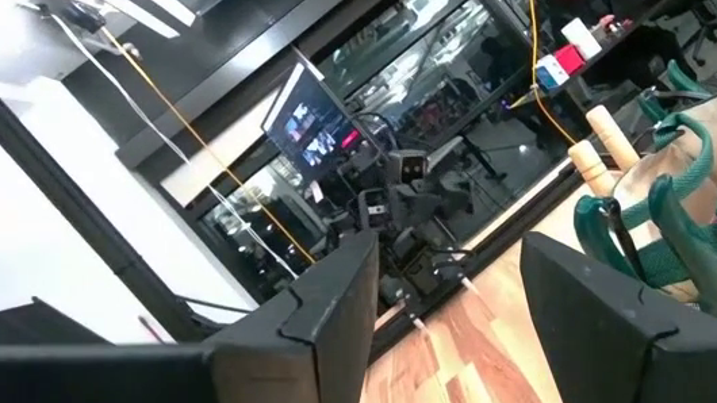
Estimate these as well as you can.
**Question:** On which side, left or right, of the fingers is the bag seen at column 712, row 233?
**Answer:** right

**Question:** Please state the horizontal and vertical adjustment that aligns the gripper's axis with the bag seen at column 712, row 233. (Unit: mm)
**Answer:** 136 mm right, 48 mm down

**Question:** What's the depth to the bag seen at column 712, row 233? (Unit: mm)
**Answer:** 215 mm

